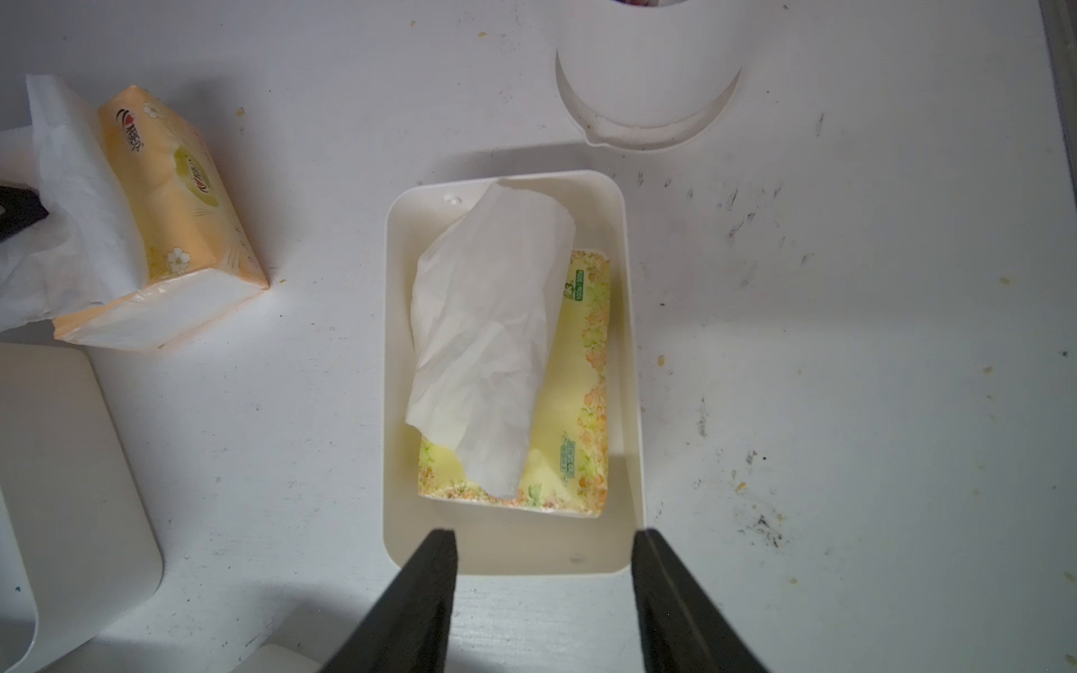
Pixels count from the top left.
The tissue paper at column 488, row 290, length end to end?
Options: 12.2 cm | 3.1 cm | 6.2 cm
12.2 cm
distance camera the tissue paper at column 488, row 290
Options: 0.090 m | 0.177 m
0.177 m
